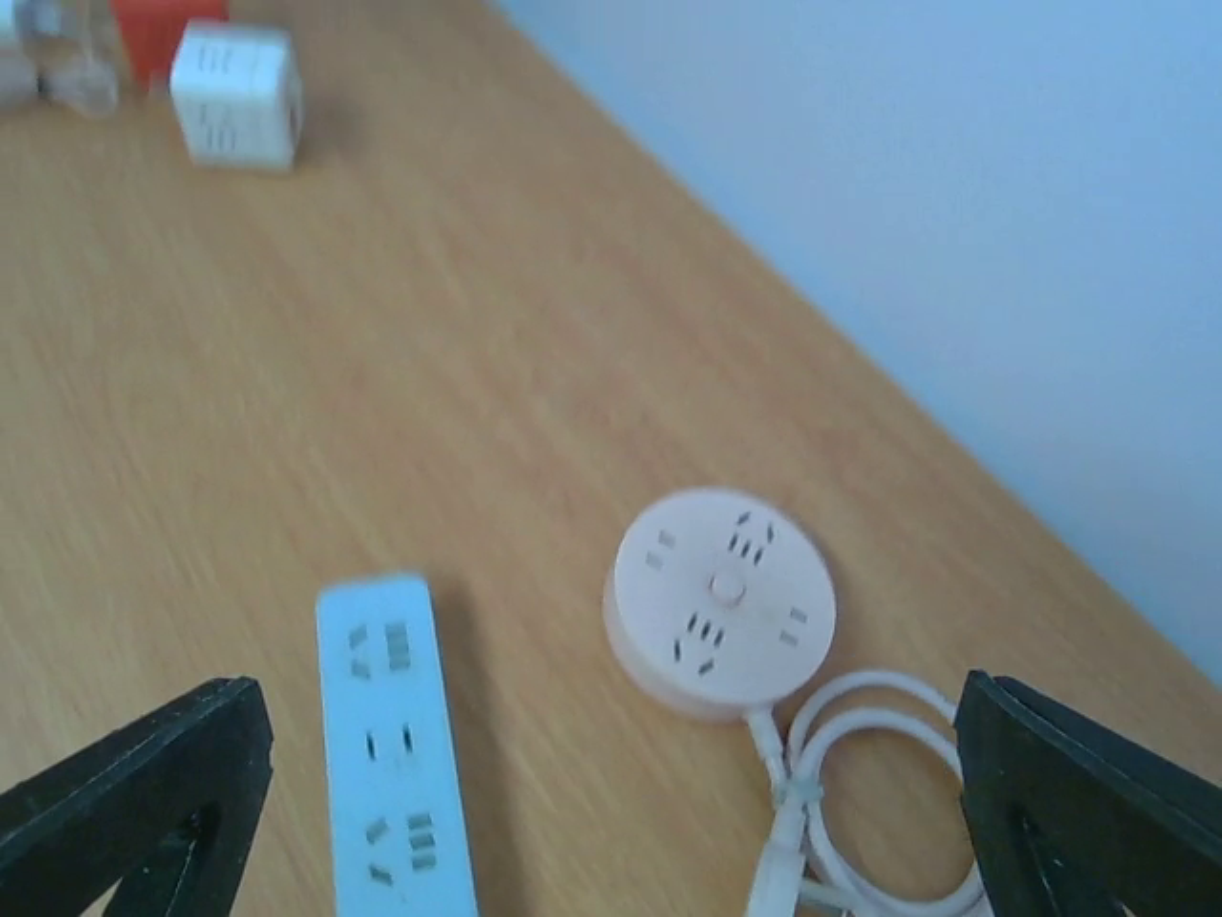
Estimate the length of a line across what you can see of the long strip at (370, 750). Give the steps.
True span ≈ 4.4 cm
Edge pixels: (326, 753), (452, 745)
Span in the image = √((452 − 326)² + (753 − 745)²) = 126 px
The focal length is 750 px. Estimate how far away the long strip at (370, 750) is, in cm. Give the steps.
Depth = focal length × true span / span in the image = 750 × 4.4 / 126 = 26.2 cm
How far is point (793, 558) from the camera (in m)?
0.345
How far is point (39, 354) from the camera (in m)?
0.363
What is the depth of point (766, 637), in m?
0.321
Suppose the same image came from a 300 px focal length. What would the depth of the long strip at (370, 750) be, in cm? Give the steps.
Depth = focal length × true span / span in the image = 300 × 4.4 / 126 = 10.5 cm
